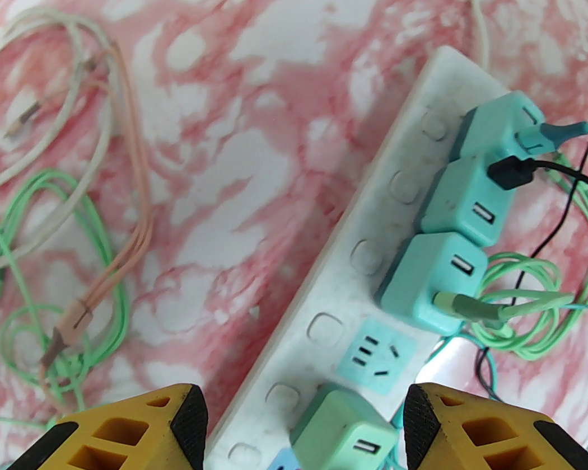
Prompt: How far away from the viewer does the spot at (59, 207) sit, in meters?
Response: 0.204 m.

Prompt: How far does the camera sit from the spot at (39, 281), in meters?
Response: 0.199 m.

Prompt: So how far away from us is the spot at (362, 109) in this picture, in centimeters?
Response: 22.3 cm.

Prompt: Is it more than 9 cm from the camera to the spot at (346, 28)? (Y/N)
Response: Y.

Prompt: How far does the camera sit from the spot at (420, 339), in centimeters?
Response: 18.5 cm.

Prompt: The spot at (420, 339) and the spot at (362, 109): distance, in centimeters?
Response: 14.0 cm.

